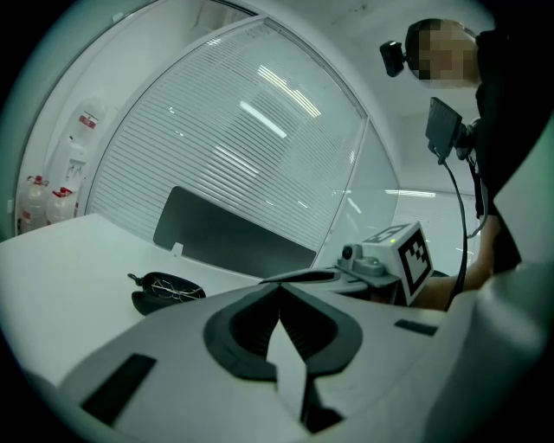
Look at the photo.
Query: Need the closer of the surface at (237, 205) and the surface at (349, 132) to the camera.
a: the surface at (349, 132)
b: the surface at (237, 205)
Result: b
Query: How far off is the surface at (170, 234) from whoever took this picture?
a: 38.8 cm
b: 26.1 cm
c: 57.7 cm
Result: a
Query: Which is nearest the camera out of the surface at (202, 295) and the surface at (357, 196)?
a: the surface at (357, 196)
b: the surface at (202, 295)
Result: b
